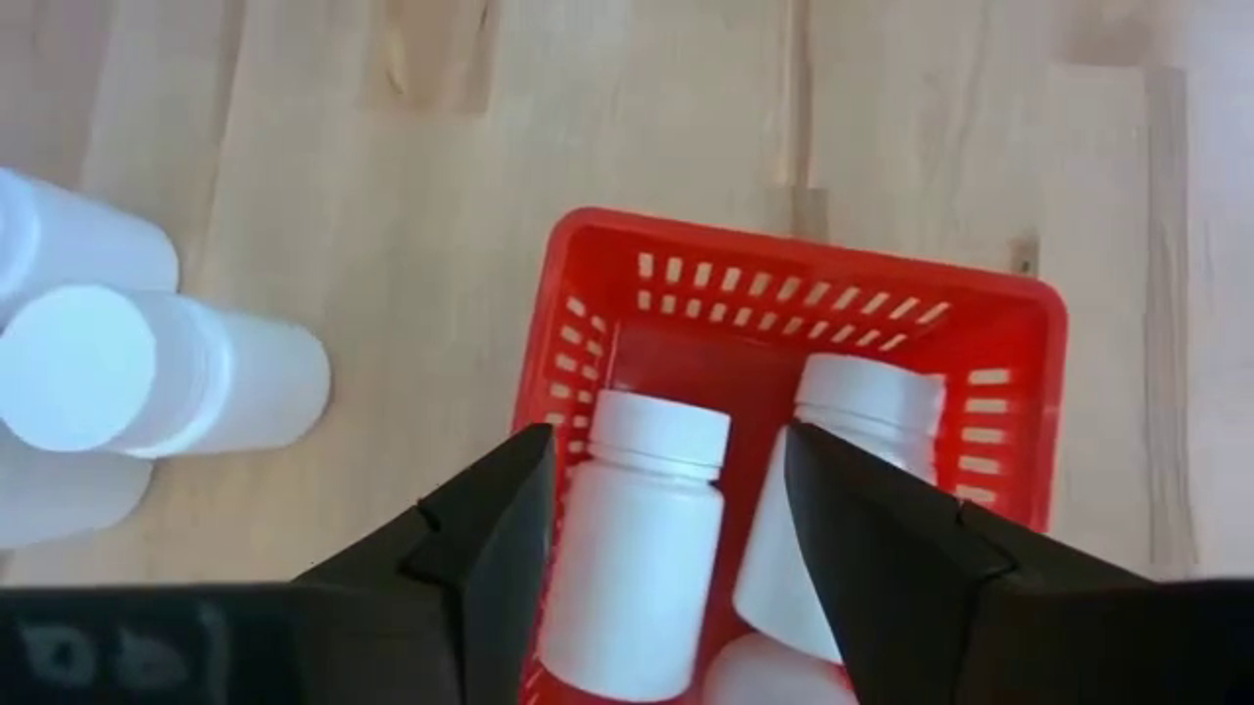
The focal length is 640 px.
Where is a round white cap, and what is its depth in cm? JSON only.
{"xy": [663, 429], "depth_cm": 15.5}
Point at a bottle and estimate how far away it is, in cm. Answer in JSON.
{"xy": [637, 541], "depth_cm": 15.1}
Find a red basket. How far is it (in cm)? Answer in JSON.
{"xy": [690, 310], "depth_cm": 17.9}
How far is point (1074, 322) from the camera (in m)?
0.192
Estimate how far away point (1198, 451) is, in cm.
18.6
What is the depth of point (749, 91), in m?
0.204
